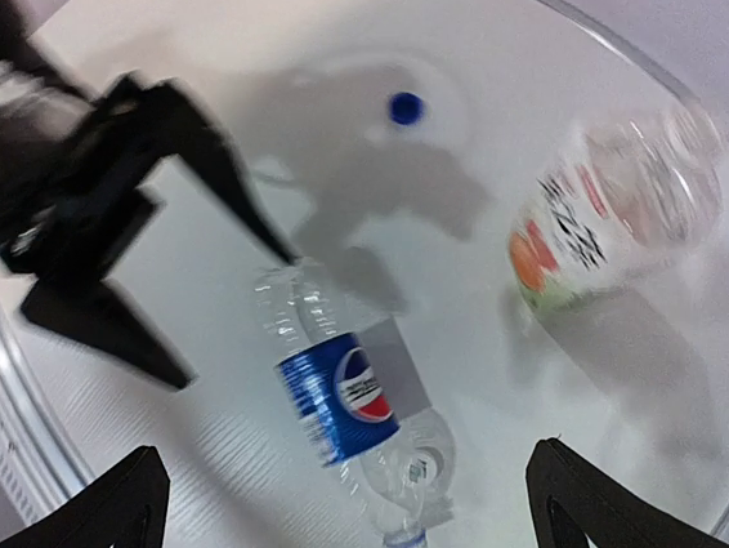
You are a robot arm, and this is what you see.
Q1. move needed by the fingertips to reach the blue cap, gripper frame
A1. 0.059 m right, 0.043 m up, 0.348 m forward.

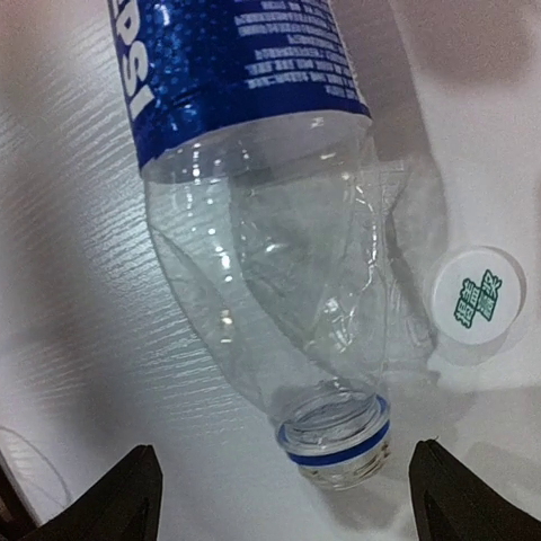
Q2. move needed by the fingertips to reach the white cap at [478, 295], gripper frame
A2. 0.061 m right, 0.034 m up, 0.033 m forward.

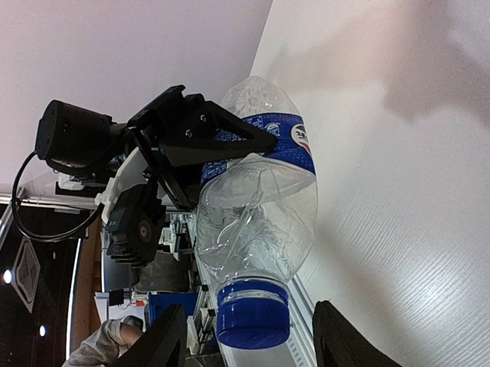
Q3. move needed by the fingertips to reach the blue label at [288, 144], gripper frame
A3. 0.028 m right, 0.038 m up, 0.106 m forward.

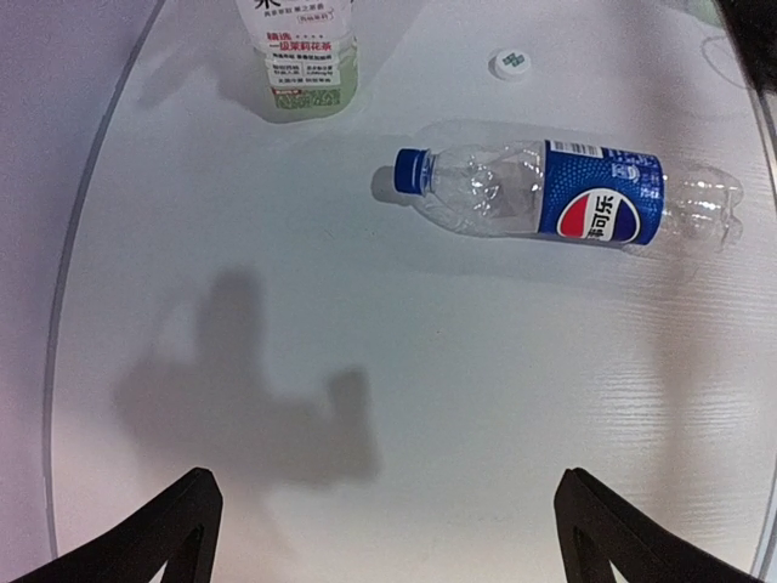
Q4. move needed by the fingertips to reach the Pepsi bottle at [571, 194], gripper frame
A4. 0.107 m right, 0.042 m up, 0.160 m forward.

